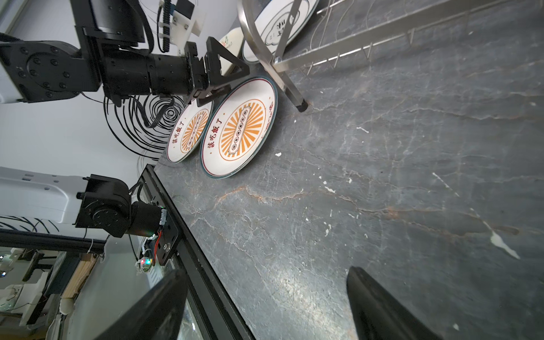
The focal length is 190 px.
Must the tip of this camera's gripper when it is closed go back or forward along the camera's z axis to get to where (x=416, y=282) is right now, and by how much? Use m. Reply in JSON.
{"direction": "forward", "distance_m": 0.049}

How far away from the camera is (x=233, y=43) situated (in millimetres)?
546

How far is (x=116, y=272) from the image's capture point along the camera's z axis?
1.623ft

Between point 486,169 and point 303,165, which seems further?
point 303,165

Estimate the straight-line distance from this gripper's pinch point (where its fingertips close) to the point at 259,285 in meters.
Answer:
0.153

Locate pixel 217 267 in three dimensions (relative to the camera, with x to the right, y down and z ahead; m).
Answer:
(-0.072, 0.135, 0.280)

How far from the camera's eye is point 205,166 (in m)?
0.369

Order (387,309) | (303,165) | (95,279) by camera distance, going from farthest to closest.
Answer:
(95,279) > (303,165) > (387,309)

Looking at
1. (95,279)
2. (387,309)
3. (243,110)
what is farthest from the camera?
(95,279)

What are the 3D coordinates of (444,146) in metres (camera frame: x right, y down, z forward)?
(0.154, -0.018, 0.163)

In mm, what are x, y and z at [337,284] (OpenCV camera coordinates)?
(67, 100, 176)

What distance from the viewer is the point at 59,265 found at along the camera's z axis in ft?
1.966

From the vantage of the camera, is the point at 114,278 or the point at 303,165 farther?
the point at 114,278

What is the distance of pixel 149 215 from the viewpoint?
390 millimetres

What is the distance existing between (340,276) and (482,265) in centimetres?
9.7

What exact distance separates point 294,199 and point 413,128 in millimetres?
141

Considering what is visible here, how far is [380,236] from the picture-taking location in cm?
16.8

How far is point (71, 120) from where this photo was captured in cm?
52.4

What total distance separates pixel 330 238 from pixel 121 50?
0.350 metres

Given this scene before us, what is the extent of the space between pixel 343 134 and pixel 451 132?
0.308 feet

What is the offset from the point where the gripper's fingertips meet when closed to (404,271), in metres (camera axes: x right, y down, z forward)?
(0.111, 0.026, 0.056)

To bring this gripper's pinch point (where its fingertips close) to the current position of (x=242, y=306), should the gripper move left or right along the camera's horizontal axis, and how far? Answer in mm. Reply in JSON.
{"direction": "left", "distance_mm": 27}

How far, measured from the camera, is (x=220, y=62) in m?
0.291

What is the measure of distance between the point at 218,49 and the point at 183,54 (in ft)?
0.215

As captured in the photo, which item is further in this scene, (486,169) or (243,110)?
(243,110)

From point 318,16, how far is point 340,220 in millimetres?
347

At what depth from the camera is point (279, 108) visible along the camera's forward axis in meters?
0.324
